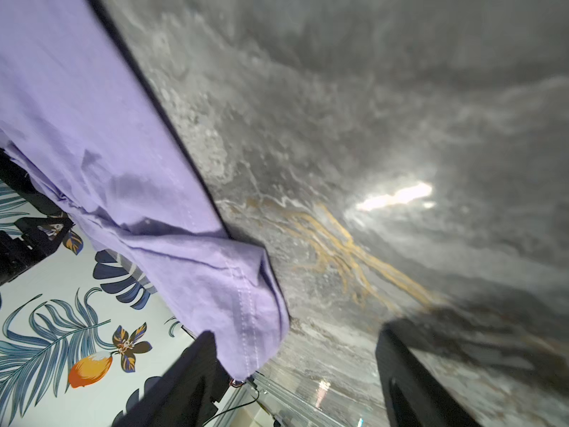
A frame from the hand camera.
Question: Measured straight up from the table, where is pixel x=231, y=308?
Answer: 17mm

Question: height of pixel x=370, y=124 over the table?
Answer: 0mm

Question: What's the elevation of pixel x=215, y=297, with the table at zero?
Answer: 18mm

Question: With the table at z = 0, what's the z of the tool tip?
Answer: 19mm

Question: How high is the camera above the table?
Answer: 46mm

